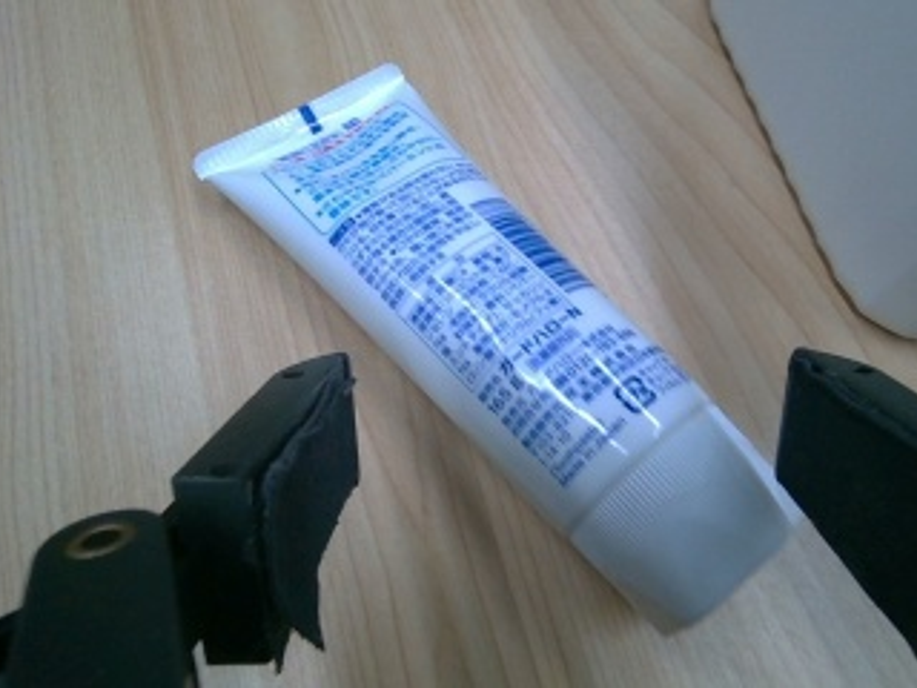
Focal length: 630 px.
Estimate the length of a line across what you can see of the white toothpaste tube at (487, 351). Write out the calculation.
Physical size ≈ 3.9 cm
Edges: (437, 403), (572, 267)
Size in pixels = sqrt((572 - 437)^2 + (403 - 267)^2) = 192 px
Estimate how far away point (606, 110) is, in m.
0.19
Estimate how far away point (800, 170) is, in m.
0.17
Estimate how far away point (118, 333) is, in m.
0.15
